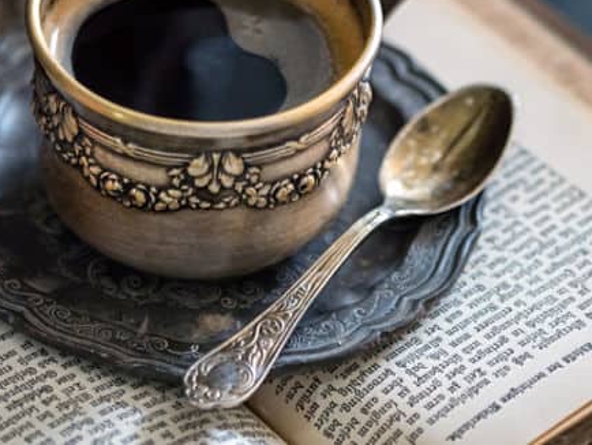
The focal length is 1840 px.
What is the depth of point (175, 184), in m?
0.369
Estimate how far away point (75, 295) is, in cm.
39.1
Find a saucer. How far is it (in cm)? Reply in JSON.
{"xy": [128, 300], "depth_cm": 39.0}
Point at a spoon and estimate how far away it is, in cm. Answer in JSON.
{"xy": [407, 191], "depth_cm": 41.4}
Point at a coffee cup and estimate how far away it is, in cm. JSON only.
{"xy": [212, 77], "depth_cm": 39.7}
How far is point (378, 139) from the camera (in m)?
0.433
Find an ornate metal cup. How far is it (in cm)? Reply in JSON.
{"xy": [216, 163], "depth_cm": 36.5}
